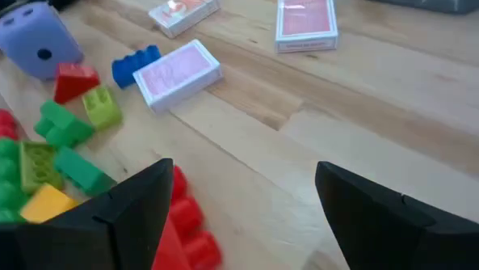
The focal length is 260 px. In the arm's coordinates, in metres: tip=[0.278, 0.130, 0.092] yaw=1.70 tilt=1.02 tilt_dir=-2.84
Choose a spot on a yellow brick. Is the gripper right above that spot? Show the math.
Yellow brick: pixel (51, 202)
Where the gripper would land: (272, 235)
Gap right in the picture ≈ -0.181 m
Gap up in the picture ≈ 0.028 m
Picture right, in the arm's axes = (cos(yaw), sin(yaw)) = (cos(1.70), sin(1.70)) = (-0.129, 0.992)
Picture up, in the arm's axes = (-sin(yaw), cos(yaw)) = (-0.992, -0.129)
Move = gap right × picture right + gap up × picture up = -0.181 × (-0.129, 0.992) + 0.028 × (-0.992, -0.129) = (-0.004, -0.183) m
Goal = tip + move = (0.278, 0.130) + (-0.004, -0.183) = (0.274, -0.053) m
Length of the move = √((-0.004)² + (-0.183)²) = 0.183 m
Lined up (within 0.02 m)? 0.183 ≥ 0.02, so no
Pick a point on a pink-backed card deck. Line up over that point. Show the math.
Pink-backed card deck: pixel (307, 32)
Where the gripper would land: (272, 235)
Gap right in the picture ≈ 0.062 m
Gap up in the picture ≈ 0.205 m
Picture right, in the arm's axes = (cos(yaw), sin(yaw)) = (cos(1.70), sin(1.70)) = (-0.129, 0.992)
Picture up, in the arm's axes = (-sin(yaw), cos(yaw)) = (-0.992, -0.129)
Move = gap right × picture right + gap up × picture up = 0.062 × (-0.129, 0.992) + 0.205 × (-0.992, -0.129) = (-0.211, 0.035) m
Goal = tip + move = (0.278, 0.130) + (-0.211, 0.035) = (0.067, 0.165) m
Length of the move = √((-0.211)² + 0.035²) = 0.214 m
Lined up to begin with (within 0.02 m)? 0.214 ≥ 0.02, so no
